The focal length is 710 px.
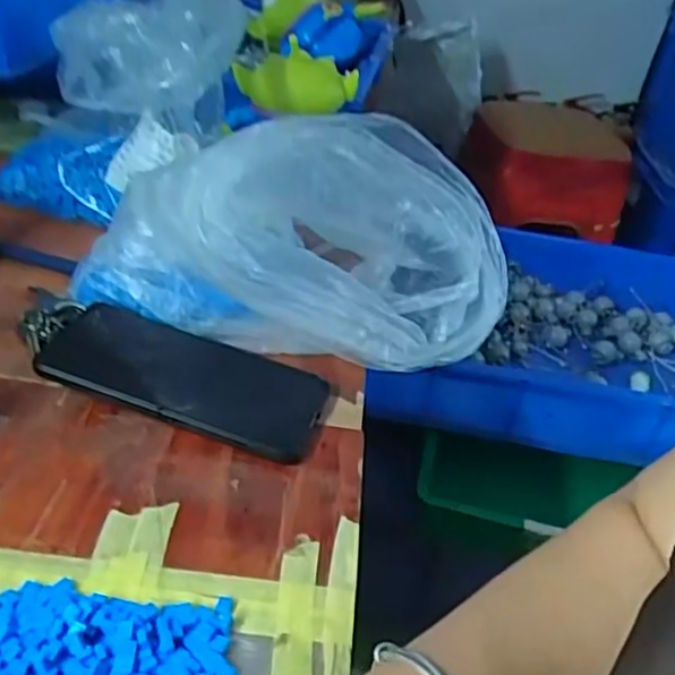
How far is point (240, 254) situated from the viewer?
1.407ft

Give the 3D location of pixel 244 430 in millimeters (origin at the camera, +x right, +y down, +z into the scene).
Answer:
(-65, 65, 492)

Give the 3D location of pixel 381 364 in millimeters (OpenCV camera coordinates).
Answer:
(30, 18, 483)

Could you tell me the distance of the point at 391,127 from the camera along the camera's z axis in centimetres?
51.2

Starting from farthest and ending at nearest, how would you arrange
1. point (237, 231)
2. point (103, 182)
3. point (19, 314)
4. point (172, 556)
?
point (103, 182) > point (19, 314) > point (237, 231) > point (172, 556)

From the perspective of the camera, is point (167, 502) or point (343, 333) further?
point (343, 333)

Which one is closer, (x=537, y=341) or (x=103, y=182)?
(x=103, y=182)

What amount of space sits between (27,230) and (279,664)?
1.483 ft

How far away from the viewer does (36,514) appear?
0.38 m

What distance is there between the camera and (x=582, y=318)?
1.21m

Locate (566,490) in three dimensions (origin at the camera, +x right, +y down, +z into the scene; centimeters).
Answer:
(29.7, 19.9, 92.1)

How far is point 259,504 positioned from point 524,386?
0.58m

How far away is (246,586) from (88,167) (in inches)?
17.83

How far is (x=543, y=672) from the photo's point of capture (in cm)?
24.6

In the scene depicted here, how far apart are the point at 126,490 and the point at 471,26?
101.43 inches

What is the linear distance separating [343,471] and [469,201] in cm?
23.0

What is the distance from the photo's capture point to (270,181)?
48.5 centimetres

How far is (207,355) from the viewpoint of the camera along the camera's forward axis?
502mm

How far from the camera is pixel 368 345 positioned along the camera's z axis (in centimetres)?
47.3

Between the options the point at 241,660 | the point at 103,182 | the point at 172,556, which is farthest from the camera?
the point at 103,182

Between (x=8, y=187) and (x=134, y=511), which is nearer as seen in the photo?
(x=134, y=511)

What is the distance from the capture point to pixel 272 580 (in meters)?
0.36

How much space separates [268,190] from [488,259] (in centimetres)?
17.4
